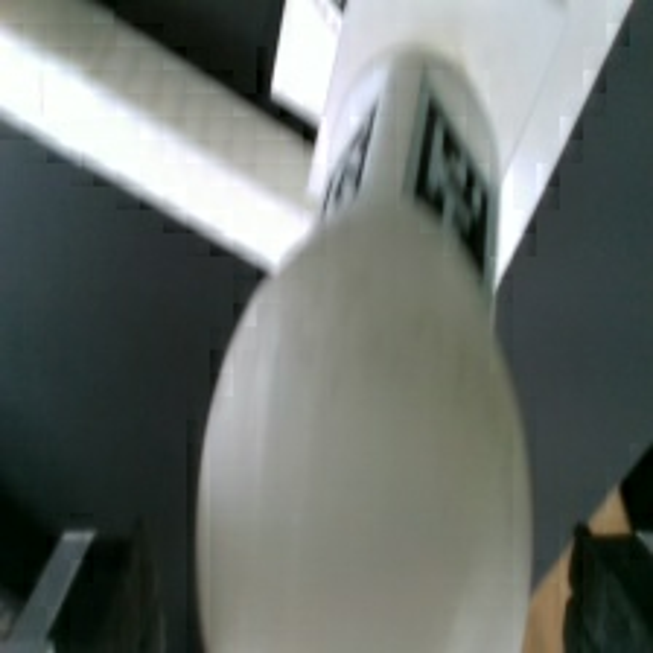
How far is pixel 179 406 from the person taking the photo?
27.8 cm

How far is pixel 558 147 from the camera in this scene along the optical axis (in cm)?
16.8

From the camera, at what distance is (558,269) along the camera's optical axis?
0.229 metres

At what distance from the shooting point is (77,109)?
6.76 inches

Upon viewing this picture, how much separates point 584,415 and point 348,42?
216 millimetres

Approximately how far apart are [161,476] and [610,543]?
0.921ft

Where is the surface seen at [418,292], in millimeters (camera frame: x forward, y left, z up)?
(86, -16, 3)

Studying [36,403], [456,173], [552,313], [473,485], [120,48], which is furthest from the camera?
[36,403]

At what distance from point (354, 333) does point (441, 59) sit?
0.209ft

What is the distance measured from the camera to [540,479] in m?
0.294

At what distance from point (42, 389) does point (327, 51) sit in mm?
217

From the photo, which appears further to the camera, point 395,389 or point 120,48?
point 120,48

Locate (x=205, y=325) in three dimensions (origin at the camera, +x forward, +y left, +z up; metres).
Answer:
(0.251, 0.069, -0.001)

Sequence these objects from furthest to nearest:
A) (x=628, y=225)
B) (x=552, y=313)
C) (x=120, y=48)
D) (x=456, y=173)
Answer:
(x=552, y=313), (x=628, y=225), (x=120, y=48), (x=456, y=173)

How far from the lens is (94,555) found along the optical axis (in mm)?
76

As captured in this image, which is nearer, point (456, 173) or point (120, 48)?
point (456, 173)

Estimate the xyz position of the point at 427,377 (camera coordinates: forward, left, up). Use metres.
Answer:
(0.080, -0.017, -0.006)

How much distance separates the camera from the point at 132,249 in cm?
23.4

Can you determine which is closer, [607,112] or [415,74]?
[415,74]

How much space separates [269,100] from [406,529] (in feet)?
0.490

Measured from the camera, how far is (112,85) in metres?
0.171

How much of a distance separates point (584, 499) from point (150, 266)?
0.278m

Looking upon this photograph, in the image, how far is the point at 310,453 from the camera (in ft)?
0.248
